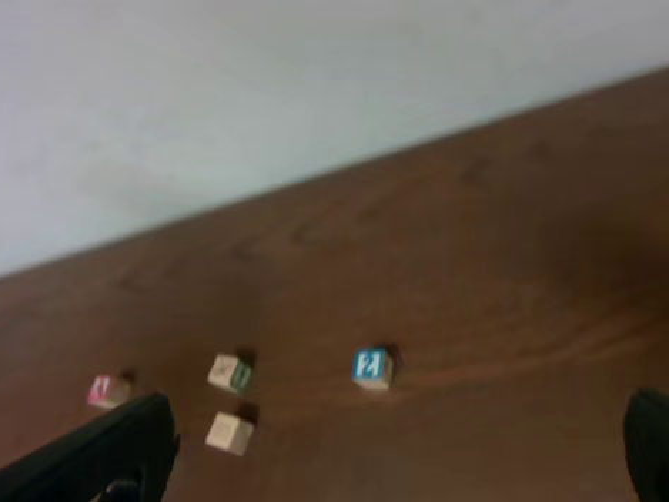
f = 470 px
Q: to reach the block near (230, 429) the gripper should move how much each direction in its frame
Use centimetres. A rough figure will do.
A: left 16cm / down 28cm / forward 28cm
